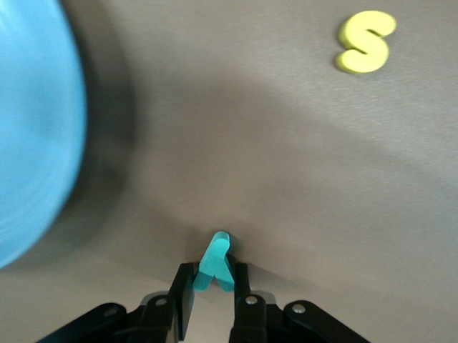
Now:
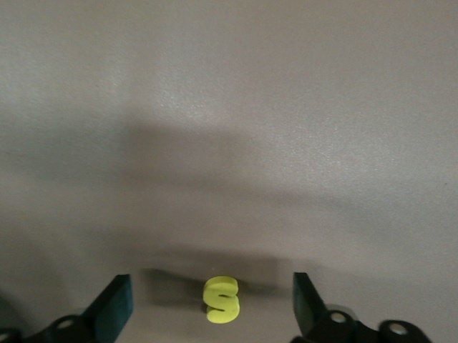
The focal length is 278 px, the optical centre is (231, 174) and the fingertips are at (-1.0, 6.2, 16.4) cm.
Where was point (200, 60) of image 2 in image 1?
out of view
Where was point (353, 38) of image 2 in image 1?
out of view
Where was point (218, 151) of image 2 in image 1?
out of view
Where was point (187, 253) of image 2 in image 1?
out of view
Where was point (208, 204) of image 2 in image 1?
out of view
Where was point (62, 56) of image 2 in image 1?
out of view
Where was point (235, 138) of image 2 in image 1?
out of view
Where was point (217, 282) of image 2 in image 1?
[368, 14]
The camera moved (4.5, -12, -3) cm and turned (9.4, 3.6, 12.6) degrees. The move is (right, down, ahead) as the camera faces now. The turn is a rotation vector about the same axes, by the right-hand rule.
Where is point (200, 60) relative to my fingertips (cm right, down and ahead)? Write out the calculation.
In image 1: out of view, so can't triangulate
Depth ≈ 15.1 cm
Right of the camera = (x - centre x) · depth / focal length = (200 - 231) · 15.1 / 278 = -1.7 cm
Down from the camera = (y - centre y) · depth / focal length = (60 - 174) · 15.1 / 278 = -6.2 cm
Offset = (right, down, depth) - fingertips = (-1.7, -6.2, 15.1) - (-1.0, 6.2, 16.4) = (-0.7, -12.4, -1.3) cm
Between the fingers? no
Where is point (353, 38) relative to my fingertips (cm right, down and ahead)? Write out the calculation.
In image 1: out of view, so can't triangulate
Depth ≈ 15.2 cm
Right of the camera = (x - centre x) · depth / focal length = (353 - 231) · 15.2 / 278 = 6.7 cm
Down from the camera = (y - centre y) · depth / focal length = (38 - 174) · 15.2 / 278 = -7.4 cm
Offset = (right, down, depth) - fingertips = (6.7, -7.4, 15.2) - (-1.0, 6.2, 16.4) = (7.7, -13.6, -1.2) cm
Between the fingers? no
